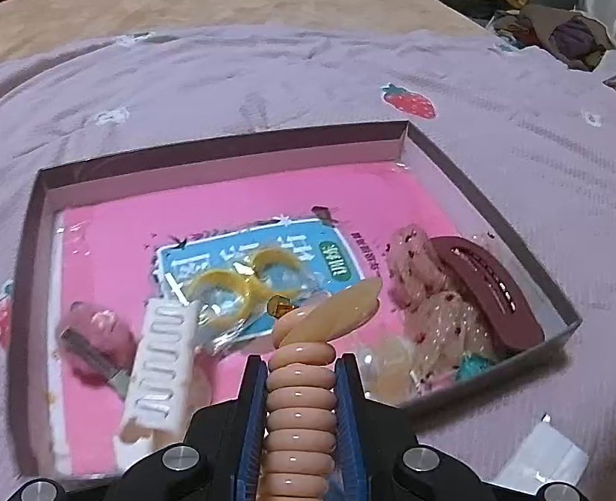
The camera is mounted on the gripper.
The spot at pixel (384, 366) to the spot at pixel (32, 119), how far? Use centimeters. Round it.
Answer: Measured in 3D, the distance from the spot at pixel (384, 366) to the spot at pixel (32, 119) is 41 cm.
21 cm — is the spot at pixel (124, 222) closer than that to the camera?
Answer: No
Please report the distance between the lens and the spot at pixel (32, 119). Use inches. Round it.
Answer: The distance between the lens and the spot at pixel (32, 119) is 15 in.
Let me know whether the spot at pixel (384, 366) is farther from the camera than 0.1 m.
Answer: Yes
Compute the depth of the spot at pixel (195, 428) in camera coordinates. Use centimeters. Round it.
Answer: Measured from the camera, the spot at pixel (195, 428) is 9 cm away.
